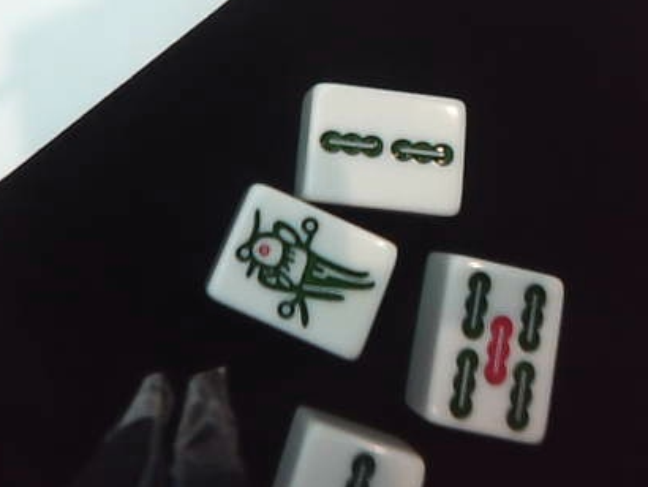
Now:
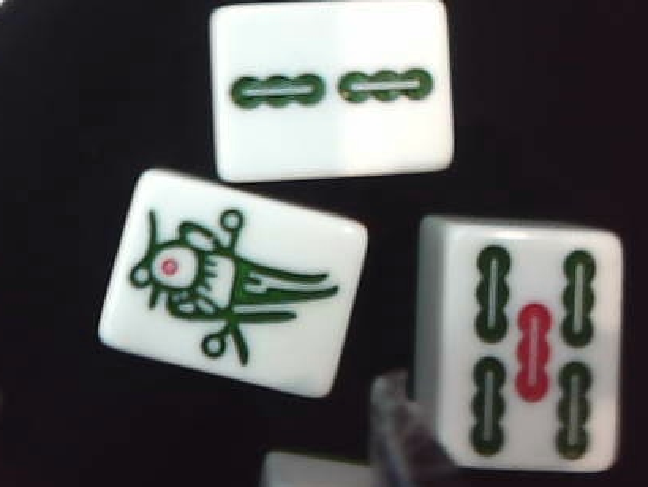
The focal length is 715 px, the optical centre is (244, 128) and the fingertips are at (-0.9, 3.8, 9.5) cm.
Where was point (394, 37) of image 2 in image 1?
[431, 121]
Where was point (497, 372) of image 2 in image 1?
[472, 360]
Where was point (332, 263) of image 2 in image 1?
[372, 266]
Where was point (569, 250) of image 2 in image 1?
[530, 283]
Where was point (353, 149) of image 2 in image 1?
[396, 191]
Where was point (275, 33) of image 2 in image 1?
[355, 105]
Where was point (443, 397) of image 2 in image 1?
[434, 373]
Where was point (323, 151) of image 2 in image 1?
[375, 189]
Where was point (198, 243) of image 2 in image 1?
[285, 237]
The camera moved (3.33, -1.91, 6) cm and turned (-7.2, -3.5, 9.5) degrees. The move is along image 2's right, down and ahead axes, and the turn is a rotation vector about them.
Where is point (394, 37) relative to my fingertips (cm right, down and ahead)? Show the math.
Same point in image 1: (431, 121)
Lens distortion: small
Without the rotation = (431, 121) rotated by (7.2, 3.5, -9.5) degrees = (469, -6)
Parallax in x = 469 - 394 = 75 px
Pixels from centre = 469 - 244 = 225 px
Depth = (focal length * move right - pixels from centre * move ahead) / parallax = (715 * 3.33 - 225 * 6) / 75 = (2380.95 - 1350) / 75 = 1030.95 / 75 = 13.7 cm
Right of the camera = (x - centre x) * depth / focal length = (394 - 244) * 13.7 / 715 = 2.9 cm
Down from the camera = (y - centre y) * depth / focal length = (37 - 128) * 13.7 / 715 = -1.7 cm
From the fingertips = (right, down, depth) - fingertips = (2.9, -1.7, 13.7) - (-0.9, 3.8, 9.5) = (3.8, -5.5, 4.2) cm
Would closing now pinch that exact spot? no
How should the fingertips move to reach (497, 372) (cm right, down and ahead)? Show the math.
Same point in image 1: (472, 360)
Lens distortion: small
Without the rotation = (472, 360) rotated by (7.2, 3.5, -9.5) degrees = (542, 225)
Parallax in y = 225 - 372 = -147 px
Pixels from centre = 225 - 128 = 97 px
Depth = (focal length * move down - pixels from centre * move ahead) / parallax = (715 * (-1.91) - 97 * 6) / (-147) = (-1365.65 - 582) / (-147) = -1947.65 / (-147) = 13.2 cm
Right of the camera = (x - centre x) * depth / focal length = (497 - 244) * 13.2 / 715 = 4.7 cm
Down from the camera = (y - centre y) * depth / focal length = (372 - 128) * 13.2 / 715 = 4.5 cm
From the fingertips = (right, down, depth) - fingertips = (4.7, 4.5, 13.2) - (-0.9, 3.8, 9.5) = (5.6, 0.7, 3.7) cm
Would closing now pinch that exact spot? no
